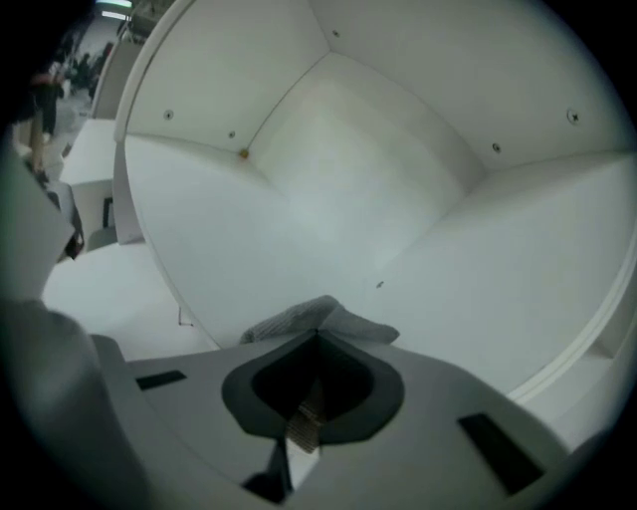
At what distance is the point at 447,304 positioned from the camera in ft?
0.324

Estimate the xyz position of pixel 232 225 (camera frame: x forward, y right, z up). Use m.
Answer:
(0.152, -0.098, 0.033)

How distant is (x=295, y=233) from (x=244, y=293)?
138 mm

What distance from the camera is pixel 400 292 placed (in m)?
0.172

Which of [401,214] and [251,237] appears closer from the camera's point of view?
[251,237]

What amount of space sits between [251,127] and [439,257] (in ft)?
1.300

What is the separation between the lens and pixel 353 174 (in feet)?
0.768

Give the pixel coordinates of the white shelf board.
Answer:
(478, 264)

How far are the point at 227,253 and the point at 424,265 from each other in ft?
0.750

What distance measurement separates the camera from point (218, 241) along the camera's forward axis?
12.8cm

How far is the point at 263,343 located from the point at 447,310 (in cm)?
13.8

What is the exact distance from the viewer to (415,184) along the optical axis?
0.668ft

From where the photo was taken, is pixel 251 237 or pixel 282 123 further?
pixel 282 123

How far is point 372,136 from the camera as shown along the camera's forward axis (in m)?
0.204

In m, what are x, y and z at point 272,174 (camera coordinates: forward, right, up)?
(0.287, -0.101, 0.170)

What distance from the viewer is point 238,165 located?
243 mm

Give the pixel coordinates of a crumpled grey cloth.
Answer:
(299, 319)

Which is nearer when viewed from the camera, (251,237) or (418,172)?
(251,237)

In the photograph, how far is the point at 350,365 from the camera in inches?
2.72
